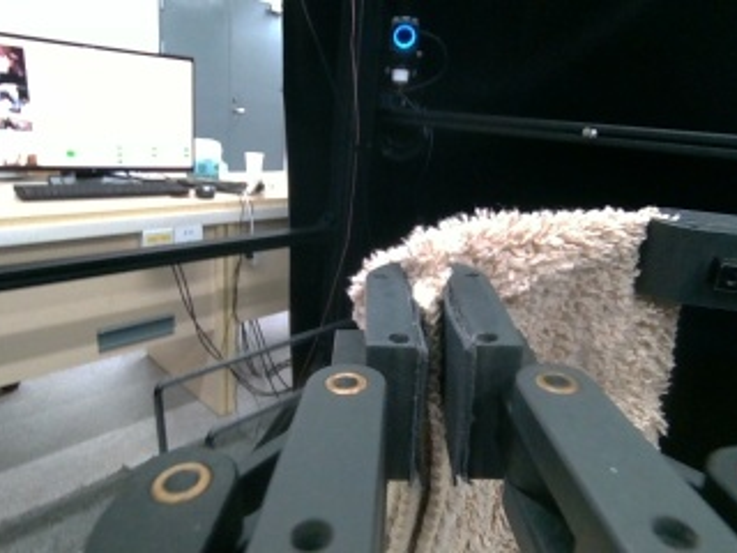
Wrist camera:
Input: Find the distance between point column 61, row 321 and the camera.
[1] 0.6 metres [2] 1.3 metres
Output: 2
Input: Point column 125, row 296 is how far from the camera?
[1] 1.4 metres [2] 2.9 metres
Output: 1
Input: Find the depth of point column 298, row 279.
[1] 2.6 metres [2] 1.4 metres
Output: 2
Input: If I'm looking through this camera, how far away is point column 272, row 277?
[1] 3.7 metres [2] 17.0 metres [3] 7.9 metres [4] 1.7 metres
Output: 4
